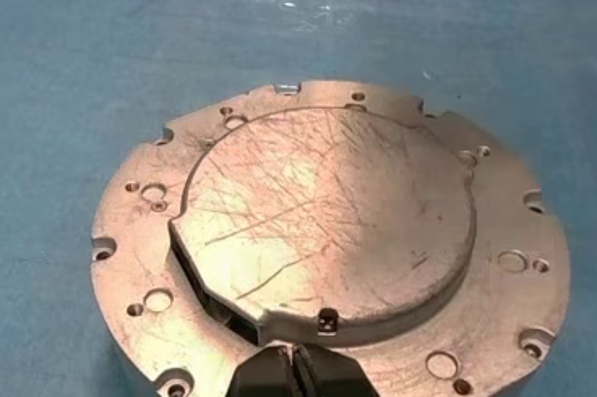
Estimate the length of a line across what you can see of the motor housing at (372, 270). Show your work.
True size ≈ 9.5 cm
Edge pixels: (92, 263), (569, 276)
Size in pixels = √((569 − 92)² + (276 − 263)²) = 477 px
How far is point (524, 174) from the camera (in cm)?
14.2
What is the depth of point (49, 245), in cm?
17.6
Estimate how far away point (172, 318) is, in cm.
12.0
